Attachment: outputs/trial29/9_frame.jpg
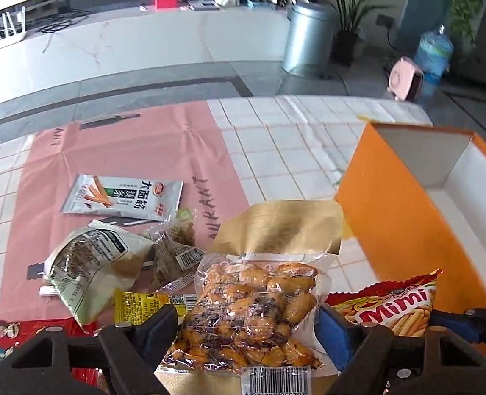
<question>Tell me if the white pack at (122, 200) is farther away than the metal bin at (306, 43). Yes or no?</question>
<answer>no</answer>
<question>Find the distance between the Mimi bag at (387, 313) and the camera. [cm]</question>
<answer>That's 16.2 centimetres.</answer>
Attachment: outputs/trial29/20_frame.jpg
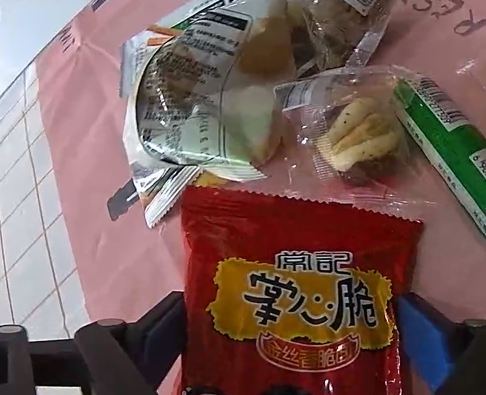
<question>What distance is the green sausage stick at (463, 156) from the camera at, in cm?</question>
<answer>Estimated at 15.1 centimetres.</answer>
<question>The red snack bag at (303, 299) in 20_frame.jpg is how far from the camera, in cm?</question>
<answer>14.3 centimetres.</answer>
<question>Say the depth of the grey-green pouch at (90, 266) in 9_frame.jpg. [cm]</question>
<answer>I'd estimate 23.5 centimetres.</answer>
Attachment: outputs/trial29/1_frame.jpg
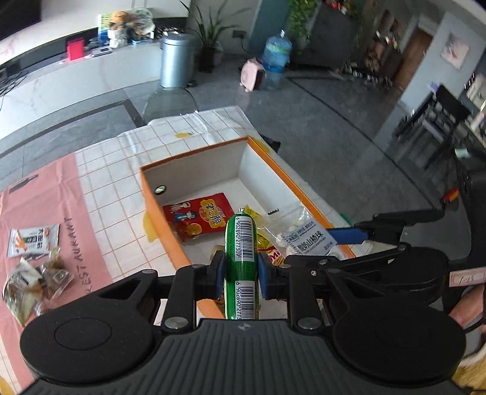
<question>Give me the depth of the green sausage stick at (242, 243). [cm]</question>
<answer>I'd say 14.2 centimetres.</answer>
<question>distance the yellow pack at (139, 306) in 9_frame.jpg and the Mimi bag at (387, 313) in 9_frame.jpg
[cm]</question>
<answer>That's roughly 17.6 centimetres.</answer>
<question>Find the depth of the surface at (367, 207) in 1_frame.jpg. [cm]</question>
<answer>It's about 119.0 centimetres away.</answer>
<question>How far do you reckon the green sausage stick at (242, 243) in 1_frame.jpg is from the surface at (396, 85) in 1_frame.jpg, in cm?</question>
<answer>That's roughly 540.1 centimetres.</answer>
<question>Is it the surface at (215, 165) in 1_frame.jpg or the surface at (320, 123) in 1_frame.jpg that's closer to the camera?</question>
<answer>The surface at (215, 165) in 1_frame.jpg sits closer.</answer>
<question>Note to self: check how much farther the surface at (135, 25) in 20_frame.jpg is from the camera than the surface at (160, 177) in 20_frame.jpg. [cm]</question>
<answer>Roughly 10.7 centimetres farther from the camera.</answer>
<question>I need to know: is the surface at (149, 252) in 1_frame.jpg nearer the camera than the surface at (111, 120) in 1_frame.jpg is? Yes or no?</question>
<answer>yes</answer>
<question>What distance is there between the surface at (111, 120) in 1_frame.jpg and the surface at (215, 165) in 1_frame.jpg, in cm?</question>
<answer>That's roughly 111.5 centimetres.</answer>
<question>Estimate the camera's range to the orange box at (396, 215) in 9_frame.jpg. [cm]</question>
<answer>Around 27.7 centimetres.</answer>
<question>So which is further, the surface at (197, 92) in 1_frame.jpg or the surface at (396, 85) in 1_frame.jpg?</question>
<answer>The surface at (396, 85) in 1_frame.jpg.</answer>
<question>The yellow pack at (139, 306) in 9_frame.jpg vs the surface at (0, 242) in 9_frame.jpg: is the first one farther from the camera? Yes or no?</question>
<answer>no</answer>
